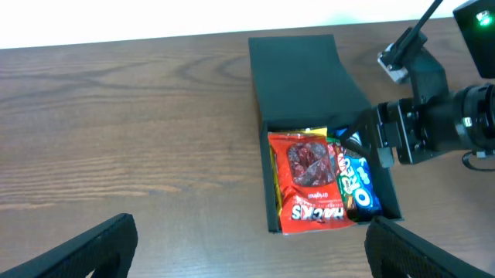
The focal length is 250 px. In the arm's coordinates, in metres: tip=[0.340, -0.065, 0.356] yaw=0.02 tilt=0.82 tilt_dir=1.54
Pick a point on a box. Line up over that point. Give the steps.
Box: pixel (310, 96)
Where the gripper would land: (237, 233)
Gap right in the picture ≈ 0.127 m
Gap up in the picture ≈ 0.236 m
Picture right, in the arm's axes = (cos(yaw), sin(yaw)) = (cos(0.02), sin(0.02)) = (1.000, 0.020)
Picture up, in the arm's axes = (-sin(yaw), cos(yaw)) = (-0.020, 1.000)
Move = gap right × picture right + gap up × picture up = 0.127 × (1.000, 0.020) + 0.236 × (-0.020, 1.000) = (0.122, 0.239) m
Goal = tip + move = (0.340, -0.065) + (0.122, 0.239) = (0.462, 0.174) m
Length of the move = √(0.122² + 0.239²) = 0.268 m
Lined up before the move (within 0.02 m)? 0.268 ≥ 0.02, so no
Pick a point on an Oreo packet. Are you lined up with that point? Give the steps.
Oreo packet: pixel (360, 199)
Where the gripper would land: (237, 233)
Gap right in the picture ≈ 0.205 m
Gap up in the picture ≈ 0.055 m
Picture right, in the arm's axes = (cos(yaw), sin(yaw)) = (cos(0.02), sin(0.02)) = (1.000, 0.020)
Picture up, in the arm's axes = (-sin(yaw), cos(yaw)) = (-0.020, 1.000)
Move = gap right × picture right + gap up × picture up = 0.205 × (1.000, 0.020) + 0.055 × (-0.020, 1.000) = (0.204, 0.059) m
Goal = tip + move = (0.340, -0.065) + (0.204, 0.059) = (0.544, -0.006) m
Length of the move = √(0.204² + 0.059²) = 0.212 m
Lined up (within 0.02 m)? 0.212 ≥ 0.02, so no
